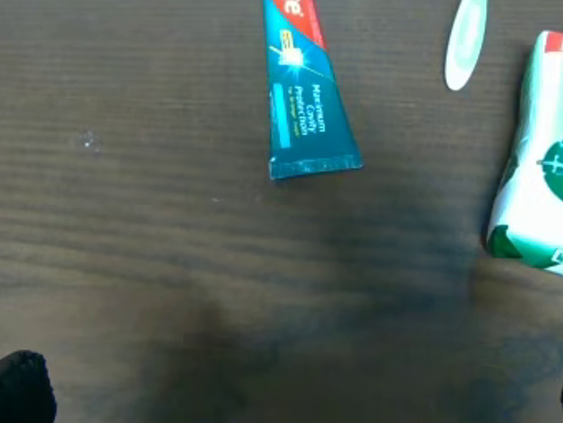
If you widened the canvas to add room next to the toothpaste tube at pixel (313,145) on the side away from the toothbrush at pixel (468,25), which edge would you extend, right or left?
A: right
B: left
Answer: B
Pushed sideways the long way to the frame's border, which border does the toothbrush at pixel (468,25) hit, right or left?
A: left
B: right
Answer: A
